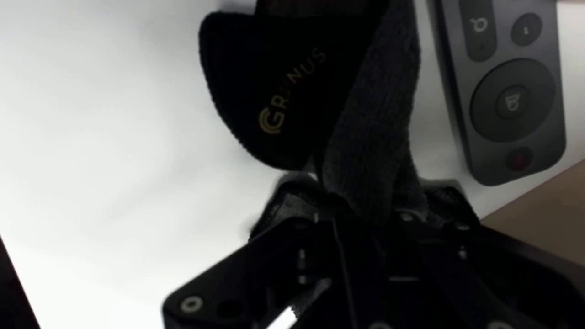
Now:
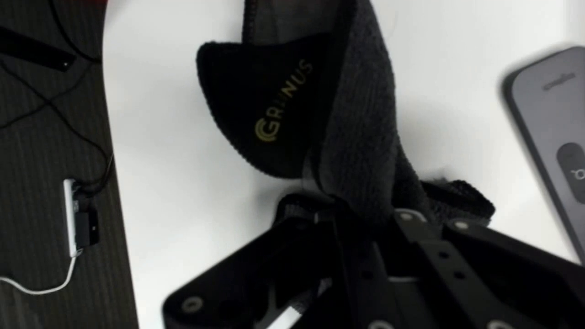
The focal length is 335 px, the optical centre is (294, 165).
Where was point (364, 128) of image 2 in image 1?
moved
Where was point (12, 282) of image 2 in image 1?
out of view
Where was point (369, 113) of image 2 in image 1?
moved
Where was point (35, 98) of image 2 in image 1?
out of view
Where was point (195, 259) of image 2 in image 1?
[30, 106]
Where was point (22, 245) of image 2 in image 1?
out of view
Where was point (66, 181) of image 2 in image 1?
out of view
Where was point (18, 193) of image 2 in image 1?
out of view
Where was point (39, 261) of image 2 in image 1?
out of view
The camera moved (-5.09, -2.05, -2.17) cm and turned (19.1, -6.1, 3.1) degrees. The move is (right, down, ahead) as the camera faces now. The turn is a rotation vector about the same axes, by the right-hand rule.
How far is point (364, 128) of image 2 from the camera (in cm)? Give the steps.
Match in image 1: it moved, so can't triangulate
Depth by eye ≈ 11.4 cm
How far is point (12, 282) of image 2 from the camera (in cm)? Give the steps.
Match in image 1: out of view, so can't triangulate
Depth by eye ≈ 104.4 cm
